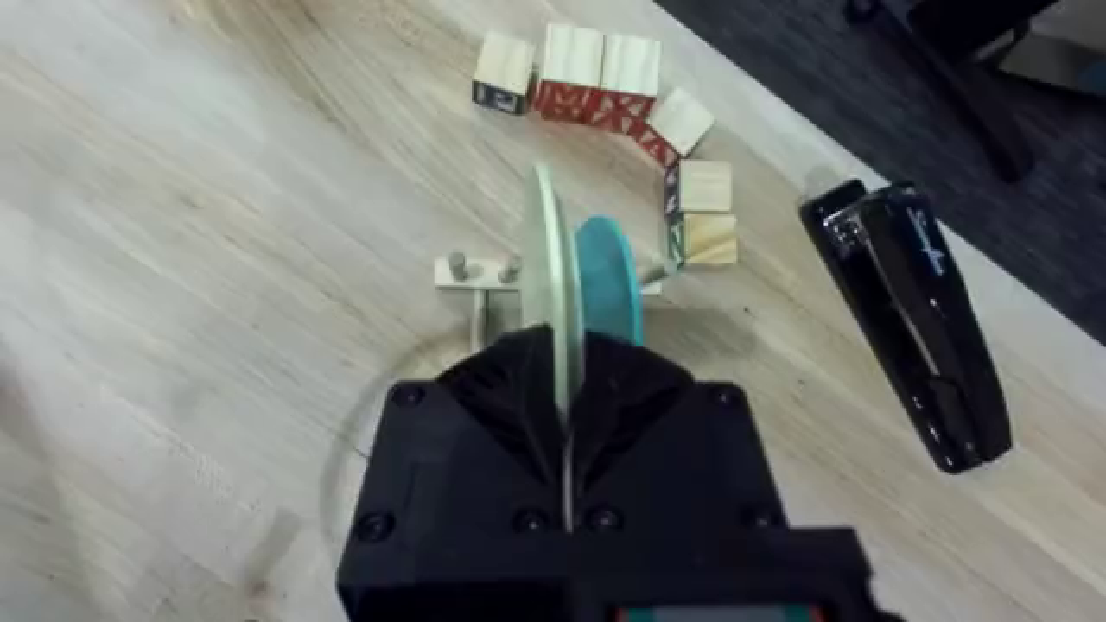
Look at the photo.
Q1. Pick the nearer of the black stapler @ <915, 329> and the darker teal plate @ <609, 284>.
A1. The darker teal plate.

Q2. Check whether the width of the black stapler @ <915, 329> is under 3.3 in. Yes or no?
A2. Yes.

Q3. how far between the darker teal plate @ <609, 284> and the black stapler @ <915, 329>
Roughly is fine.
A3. 8 in.

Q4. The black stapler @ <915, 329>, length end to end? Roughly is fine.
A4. 7 in.

